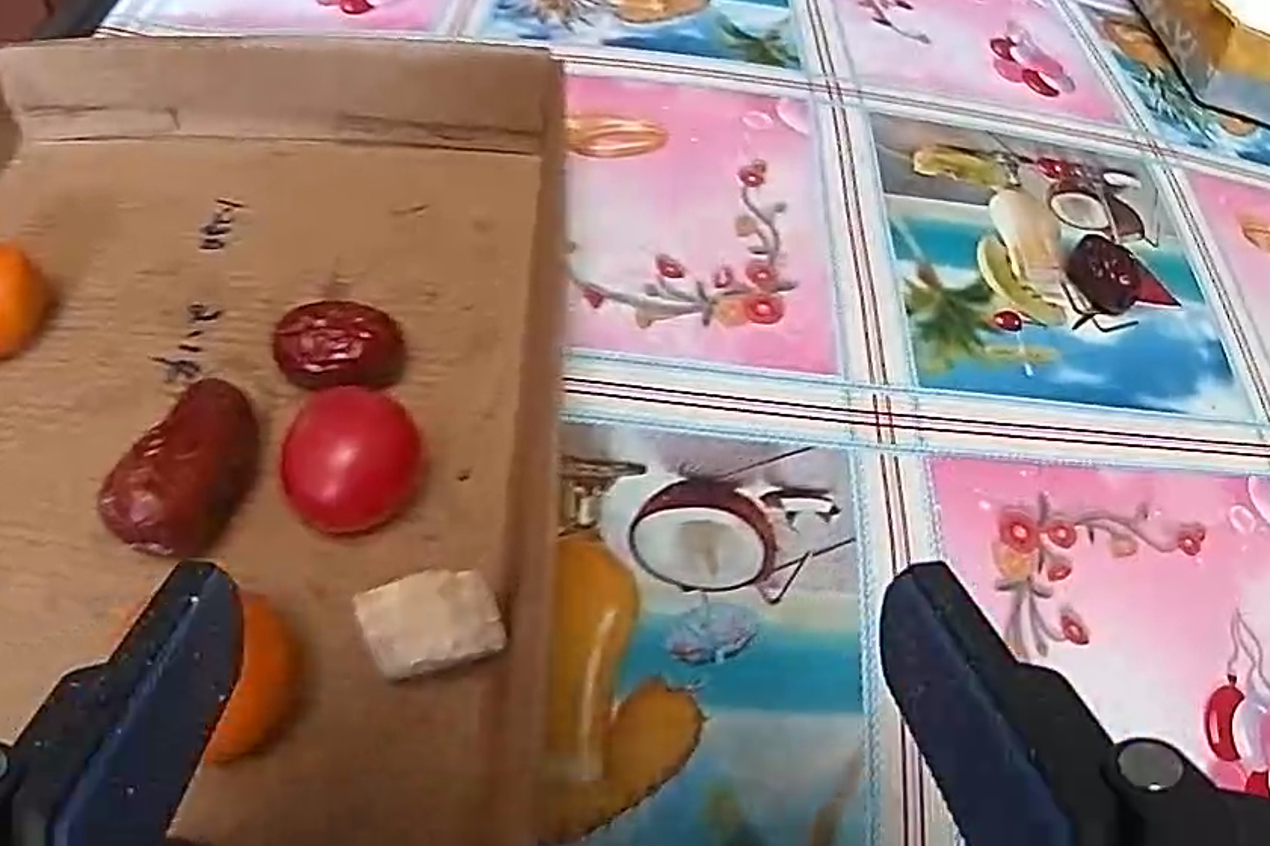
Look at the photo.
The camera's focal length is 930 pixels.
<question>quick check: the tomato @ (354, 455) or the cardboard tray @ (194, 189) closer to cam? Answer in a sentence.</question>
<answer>The nearer to the camera, of the tomato @ (354, 455) and the cardboard tray @ (194, 189), is the tomato.</answer>
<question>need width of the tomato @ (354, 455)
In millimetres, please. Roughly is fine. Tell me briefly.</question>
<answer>The width across the tomato @ (354, 455) works out to 31 millimeters.</answer>
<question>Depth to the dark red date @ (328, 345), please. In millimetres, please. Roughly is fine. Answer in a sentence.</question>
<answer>From the lens, the dark red date @ (328, 345) is about 216 millimeters away.</answer>
